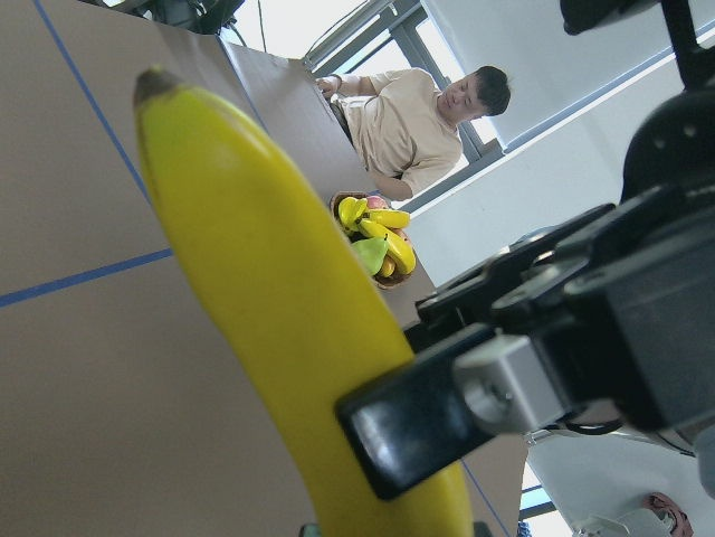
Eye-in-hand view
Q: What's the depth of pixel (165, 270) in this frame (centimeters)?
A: Around 64.4 cm
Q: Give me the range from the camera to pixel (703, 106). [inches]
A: Around 6.5 in
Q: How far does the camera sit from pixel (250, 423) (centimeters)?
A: Around 63.8 cm
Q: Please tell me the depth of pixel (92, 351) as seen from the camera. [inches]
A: Around 20.2 in
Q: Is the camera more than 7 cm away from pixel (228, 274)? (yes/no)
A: Yes
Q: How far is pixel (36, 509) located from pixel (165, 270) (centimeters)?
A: Around 30.2 cm
